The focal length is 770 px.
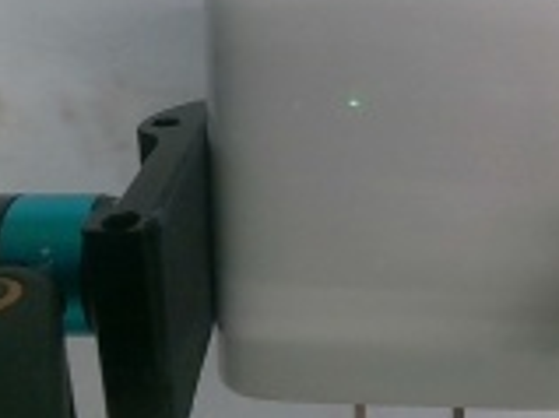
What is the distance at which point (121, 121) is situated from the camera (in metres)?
0.136

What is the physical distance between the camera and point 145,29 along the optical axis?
0.131 metres

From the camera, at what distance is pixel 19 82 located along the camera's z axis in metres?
0.137

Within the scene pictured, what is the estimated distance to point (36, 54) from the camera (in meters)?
0.135

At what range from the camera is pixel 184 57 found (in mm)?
131

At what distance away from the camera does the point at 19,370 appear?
65 mm

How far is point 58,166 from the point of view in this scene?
14.0 cm
